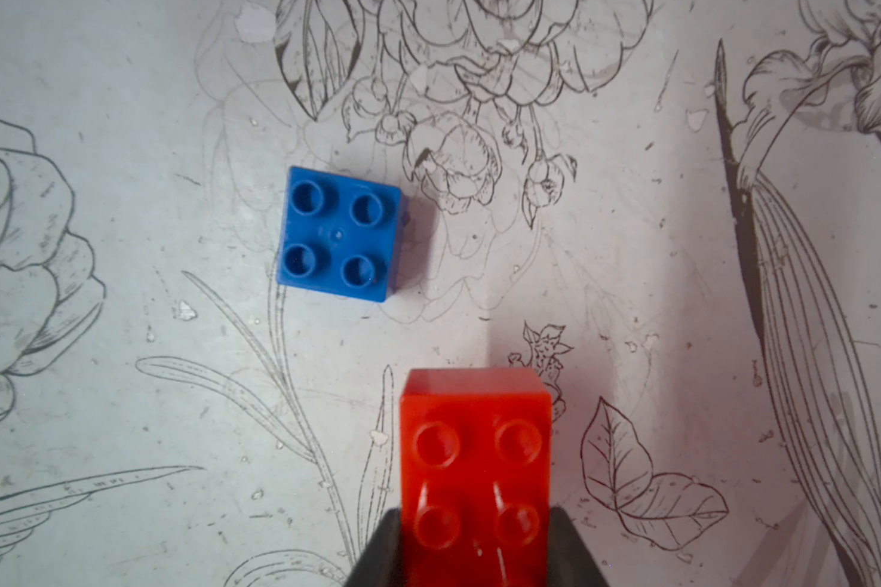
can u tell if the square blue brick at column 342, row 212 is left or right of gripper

Looks like left.

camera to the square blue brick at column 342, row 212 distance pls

About 11.4 cm from the camera.

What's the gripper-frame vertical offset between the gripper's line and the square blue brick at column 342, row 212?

About 5.8 cm up.

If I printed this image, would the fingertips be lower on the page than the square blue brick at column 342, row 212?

Yes.

